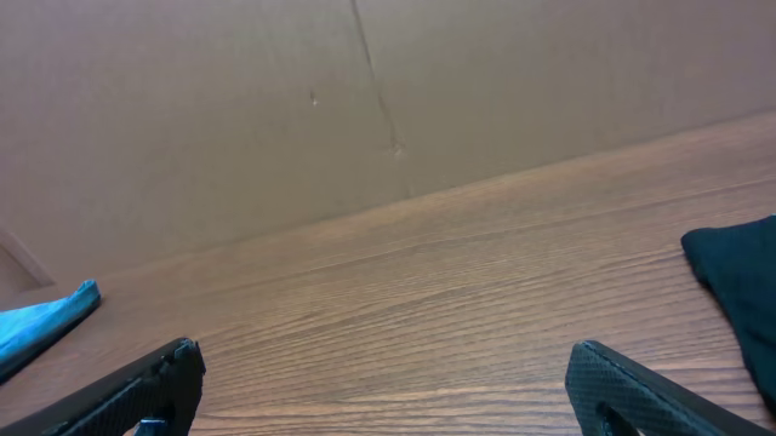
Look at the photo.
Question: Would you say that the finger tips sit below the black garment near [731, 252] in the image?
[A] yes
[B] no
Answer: A

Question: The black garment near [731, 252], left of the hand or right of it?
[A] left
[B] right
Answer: B

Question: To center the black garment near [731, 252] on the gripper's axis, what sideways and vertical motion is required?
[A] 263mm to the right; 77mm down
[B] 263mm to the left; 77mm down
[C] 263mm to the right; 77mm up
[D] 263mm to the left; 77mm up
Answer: A

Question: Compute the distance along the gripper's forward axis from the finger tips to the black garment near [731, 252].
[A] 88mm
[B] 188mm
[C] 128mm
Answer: B

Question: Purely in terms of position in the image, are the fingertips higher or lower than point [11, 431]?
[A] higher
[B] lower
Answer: A

